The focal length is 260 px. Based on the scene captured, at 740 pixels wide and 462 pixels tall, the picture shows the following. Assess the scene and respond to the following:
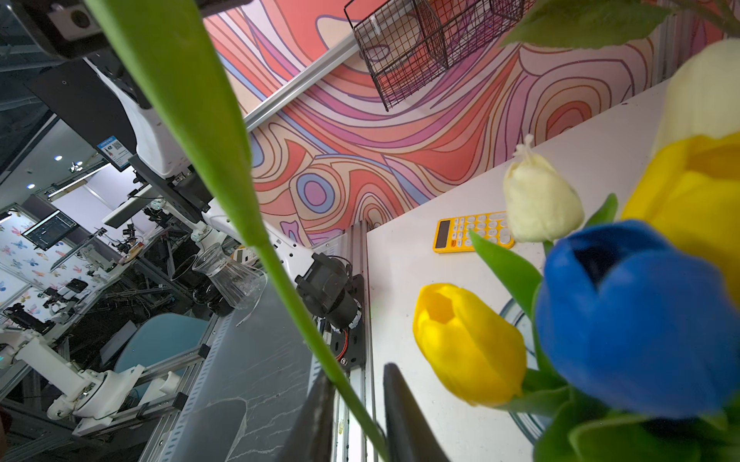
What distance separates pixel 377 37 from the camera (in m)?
0.511

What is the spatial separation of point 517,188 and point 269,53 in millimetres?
595

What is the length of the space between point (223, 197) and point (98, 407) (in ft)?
3.413

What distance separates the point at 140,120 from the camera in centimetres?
31.8

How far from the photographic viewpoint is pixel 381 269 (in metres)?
0.587

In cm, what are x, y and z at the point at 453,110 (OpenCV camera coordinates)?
(22.6, -26.4, 60.8)

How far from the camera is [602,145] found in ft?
1.617

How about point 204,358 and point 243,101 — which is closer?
point 243,101

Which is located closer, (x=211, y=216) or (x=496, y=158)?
(x=211, y=216)

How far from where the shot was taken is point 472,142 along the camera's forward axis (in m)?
0.649

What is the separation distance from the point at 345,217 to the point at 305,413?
0.706m

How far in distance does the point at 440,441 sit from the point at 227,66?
728 millimetres

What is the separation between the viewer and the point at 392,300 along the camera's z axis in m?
0.505

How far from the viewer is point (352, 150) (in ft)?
2.163

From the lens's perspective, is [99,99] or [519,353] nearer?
[519,353]

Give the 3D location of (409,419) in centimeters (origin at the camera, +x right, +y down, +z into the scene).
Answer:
(1.3, 4.6, 6.7)

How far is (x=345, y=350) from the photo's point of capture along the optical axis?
18.51 inches
